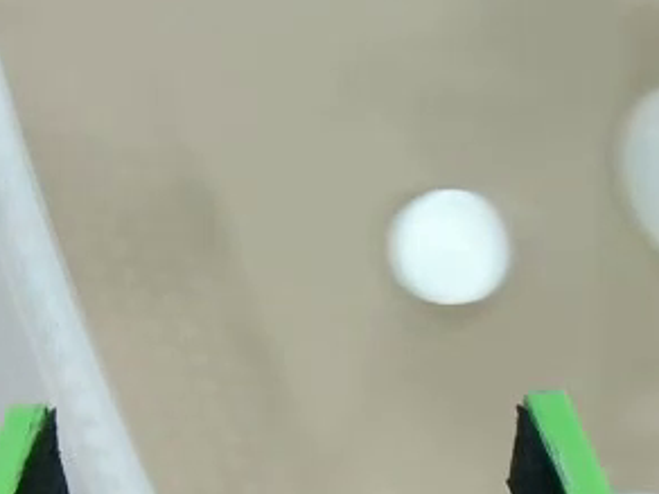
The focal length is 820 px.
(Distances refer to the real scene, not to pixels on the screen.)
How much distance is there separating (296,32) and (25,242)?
0.18m

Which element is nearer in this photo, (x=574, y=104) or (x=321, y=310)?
(x=321, y=310)

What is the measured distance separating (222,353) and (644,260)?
9.35 inches

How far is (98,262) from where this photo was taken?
330mm

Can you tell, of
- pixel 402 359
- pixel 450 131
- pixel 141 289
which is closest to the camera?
pixel 141 289

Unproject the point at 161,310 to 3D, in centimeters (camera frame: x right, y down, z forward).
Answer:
(-7.0, 2.7, 33.6)

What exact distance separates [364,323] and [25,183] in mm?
169

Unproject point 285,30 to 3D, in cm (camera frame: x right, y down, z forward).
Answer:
(-2.1, -10.3, 37.9)

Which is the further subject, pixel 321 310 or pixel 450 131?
pixel 450 131

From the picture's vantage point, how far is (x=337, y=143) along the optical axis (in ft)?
1.24

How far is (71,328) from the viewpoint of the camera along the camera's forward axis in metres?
0.27

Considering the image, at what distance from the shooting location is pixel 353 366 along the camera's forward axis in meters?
0.36

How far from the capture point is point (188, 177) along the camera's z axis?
0.35m

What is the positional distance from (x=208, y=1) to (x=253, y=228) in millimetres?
111

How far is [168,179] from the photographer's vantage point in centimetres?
34.7

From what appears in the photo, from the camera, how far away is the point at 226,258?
350 mm

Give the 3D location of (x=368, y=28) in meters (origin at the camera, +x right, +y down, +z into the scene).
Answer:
(0.020, -0.108, 0.395)

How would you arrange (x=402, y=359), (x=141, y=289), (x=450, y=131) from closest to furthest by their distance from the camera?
1. (x=141, y=289)
2. (x=402, y=359)
3. (x=450, y=131)

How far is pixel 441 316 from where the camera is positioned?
14.92 inches

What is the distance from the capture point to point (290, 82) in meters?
0.38

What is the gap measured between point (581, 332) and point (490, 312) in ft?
0.18

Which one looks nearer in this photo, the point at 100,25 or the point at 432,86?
the point at 100,25

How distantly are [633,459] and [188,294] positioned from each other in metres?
0.25
